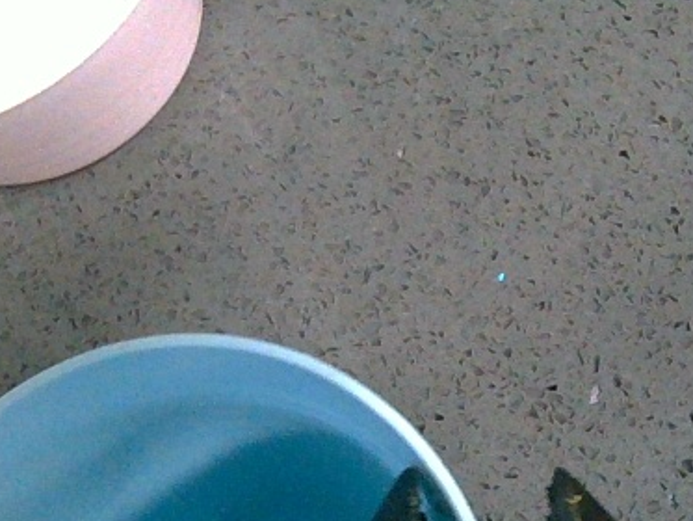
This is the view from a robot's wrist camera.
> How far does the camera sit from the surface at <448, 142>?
It's about 197 millimetres away.
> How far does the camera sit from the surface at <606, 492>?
It's about 159 millimetres away.
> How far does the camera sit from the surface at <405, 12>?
It's about 213 millimetres away.
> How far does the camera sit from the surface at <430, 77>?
It's about 204 millimetres away.
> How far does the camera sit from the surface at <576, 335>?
It's about 173 millimetres away.
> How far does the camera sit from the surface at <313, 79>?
It's about 210 millimetres away.
